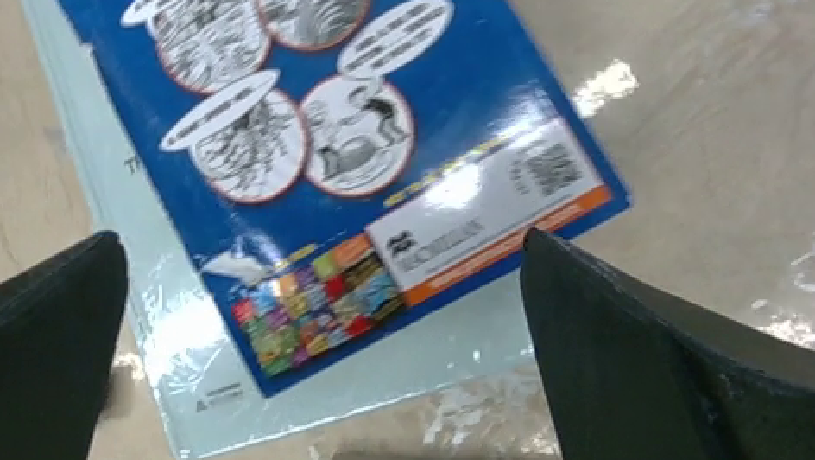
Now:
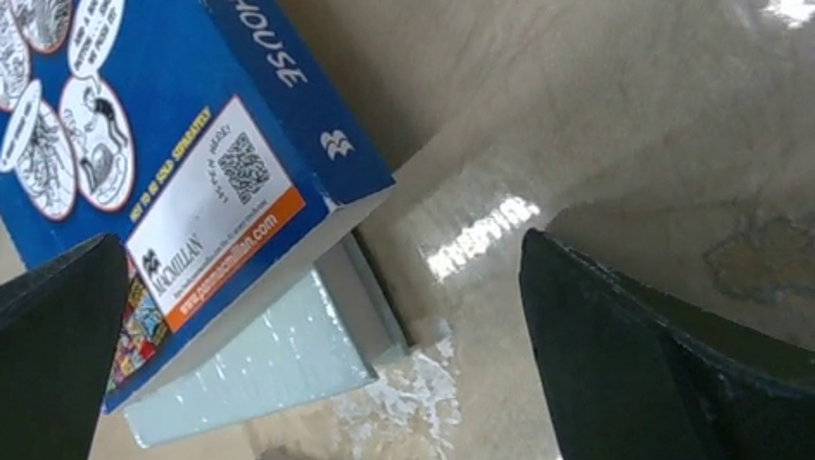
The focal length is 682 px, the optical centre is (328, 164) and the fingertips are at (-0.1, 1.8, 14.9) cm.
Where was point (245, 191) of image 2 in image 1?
[550, 186]
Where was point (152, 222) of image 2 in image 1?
[416, 207]
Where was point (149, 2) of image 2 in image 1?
[478, 34]
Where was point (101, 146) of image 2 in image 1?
[361, 138]
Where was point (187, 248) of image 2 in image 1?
[461, 229]
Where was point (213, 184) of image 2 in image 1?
[512, 179]
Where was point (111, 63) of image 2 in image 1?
[406, 71]
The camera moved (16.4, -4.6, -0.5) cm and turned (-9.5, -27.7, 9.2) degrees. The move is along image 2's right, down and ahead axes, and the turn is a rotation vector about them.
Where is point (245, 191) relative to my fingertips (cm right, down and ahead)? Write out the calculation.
Same point in image 1: (550, 186)
Lens distortion: small
Without the rotation = (550, 186) rotated by (9.5, 27.7, -9.2) degrees = (1025, -26)
Parallax in x = 1025 - 245 = 780 px
Pixels from centre = 1025 - 328 = 697 px
Depth = (focal length * move right - pixels from centre * move ahead) / parallax = (682 * 16.4 - 697 * (-0.5)) / 780 = (11184.8 - (-348.5)) / 780 = 11533.3 / 780 = 14.8 cm
Right of the camera = (x - centre x) * depth / focal length = (245 - 328) * 14.8 / 682 = -1.8 cm
Down from the camera = (y - centre y) * depth / focal length = (191 - 164) * 14.8 / 682 = 0.6 cm
Offset = (right, down, depth) - fingertips = (-1.8, 0.6, 14.8) - (-0.1, 1.8, 14.9) = (-1.7, -1.2, -0.1) cm
If I closed now, would that point be between the fingertips? maybe
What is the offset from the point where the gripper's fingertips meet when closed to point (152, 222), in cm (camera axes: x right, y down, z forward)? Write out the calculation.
Same point in image 1: (416, 207)
Lens distortion: small
Without the rotation = (416, 207) rotated by (9.5, 27.7, -9.2) degrees = (805, 40)
Parallax in x = 805 - 152 = 653 px
Pixels from centre = 805 - 328 = 477 px
Depth = (focal length * move right - pixels from centre * move ahead) / parallax = (682 * 16.4 - 477 * (-0.5)) / 653 = (11184.8 - (-238.5)) / 653 = 11423.3 / 653 = 17.5 cm
Right of the camera = (x - centre x) * depth / focal length = (152 - 328) * 17.5 / 682 = -4.5 cm
Down from the camera = (y - centre y) * depth / focal length = (222 - 164) * 17.5 / 682 = 1.5 cm
Offset = (right, down, depth) - fingertips = (-4.5, 1.5, 17.5) - (-0.1, 1.8, 14.9) = (-4.4, -0.3, 2.6) cm
If I closed now, would that point be between the fingertips? no
